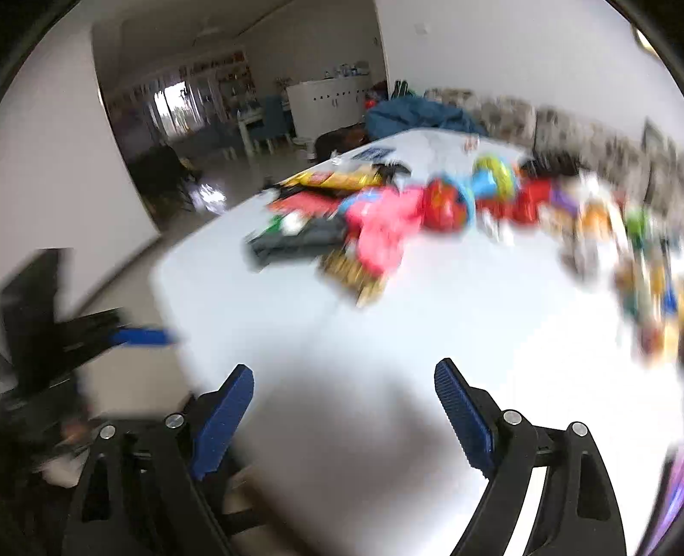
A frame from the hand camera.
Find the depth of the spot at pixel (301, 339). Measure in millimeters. Roughly 208 mm
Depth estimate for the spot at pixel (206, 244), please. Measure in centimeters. Roughly 35.8 cm
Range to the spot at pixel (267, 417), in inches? Roughly 6.3 in
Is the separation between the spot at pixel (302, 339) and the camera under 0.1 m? No
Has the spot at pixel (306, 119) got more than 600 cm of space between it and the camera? No
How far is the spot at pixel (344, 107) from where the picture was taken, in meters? Roughly 2.794 m
